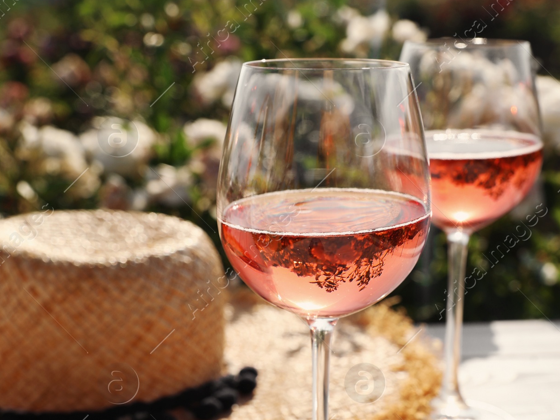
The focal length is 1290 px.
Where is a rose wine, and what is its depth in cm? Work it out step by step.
Location: (324, 247)
Opposite edges: (227, 249), (424, 240)
Size in pixels = √((424 - 227)² + (249 - 240)²) = 197 px
True size ≈ 8.3 cm
Depth = focal length · true size / size in pixels = 1290 · 8.3 / 197 = 54.4 cm
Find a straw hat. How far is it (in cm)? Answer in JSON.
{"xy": [86, 310], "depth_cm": 71.0}
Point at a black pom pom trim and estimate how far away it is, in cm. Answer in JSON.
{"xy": [131, 414], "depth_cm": 70.7}
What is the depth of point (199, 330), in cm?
73.9
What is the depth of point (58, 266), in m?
0.713
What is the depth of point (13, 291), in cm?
71.6
